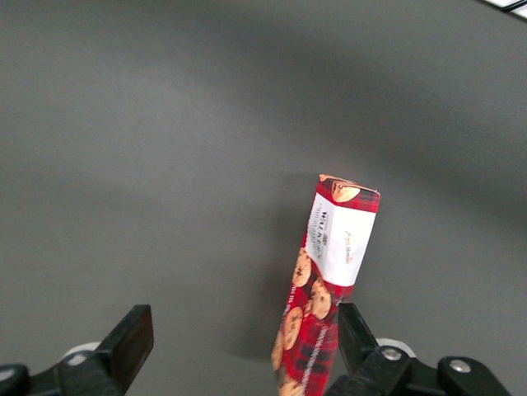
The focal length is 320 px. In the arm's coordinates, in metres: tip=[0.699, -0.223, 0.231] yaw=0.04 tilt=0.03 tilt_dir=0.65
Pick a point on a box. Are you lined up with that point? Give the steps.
Box: pixel (344, 206)
Going straight down, the gripper lands at: (249, 219)
Gap right in the image ≈ 0.091 m
Gap up in the image ≈ 0.026 m
Image right, in the arm's axes = (cos(yaw), sin(yaw)) = (cos(0.04), sin(0.04)) = (0.999, 0.040)
Image up, in the arm's axes = (-sin(yaw), cos(yaw)) = (-0.040, 0.999)
Move = gap right · image right + gap up · image up = 0.091 · (0.999, 0.040) + 0.026 · (-0.040, 0.999) = (0.090, 0.030) m
Goal = tip + move = (0.699, -0.223) + (0.090, 0.030) = (0.789, -0.193) m
Distance to move = √(0.090² + 0.030²) = 0.095 m
Lined up (within 0.02 m)? 0.095 ≥ 0.02, so no
